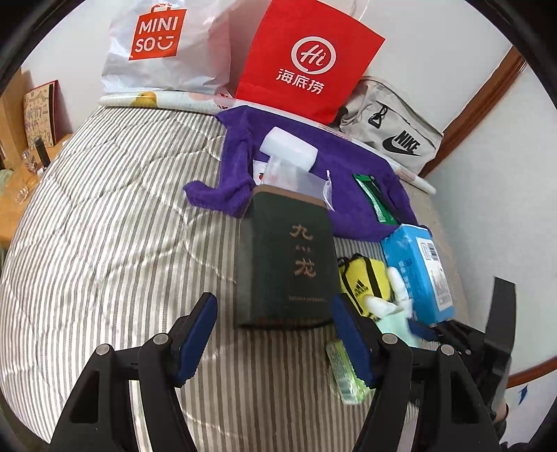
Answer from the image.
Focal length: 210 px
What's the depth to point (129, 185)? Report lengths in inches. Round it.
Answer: 8
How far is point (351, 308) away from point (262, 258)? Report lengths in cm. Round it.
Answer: 8
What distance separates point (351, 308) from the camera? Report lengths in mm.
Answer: 96
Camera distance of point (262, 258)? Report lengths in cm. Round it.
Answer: 16
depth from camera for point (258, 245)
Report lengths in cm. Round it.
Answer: 16
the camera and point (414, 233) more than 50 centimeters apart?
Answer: no
